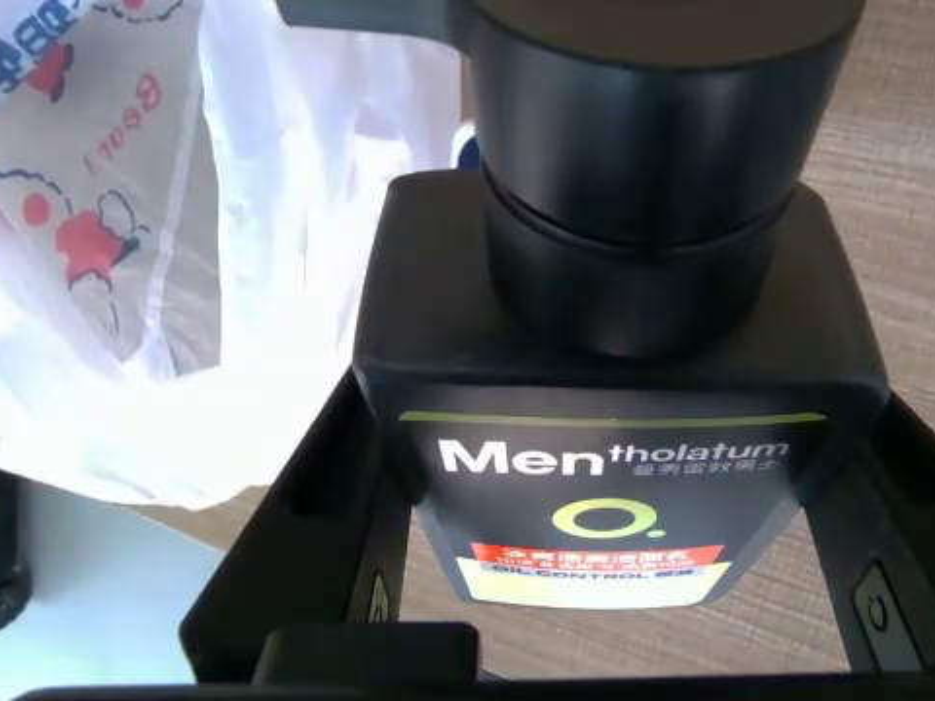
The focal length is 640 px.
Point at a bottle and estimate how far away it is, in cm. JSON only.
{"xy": [616, 363], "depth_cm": 7.8}
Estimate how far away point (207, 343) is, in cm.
33.6
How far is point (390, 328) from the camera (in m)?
0.080
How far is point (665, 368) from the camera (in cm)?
7.9
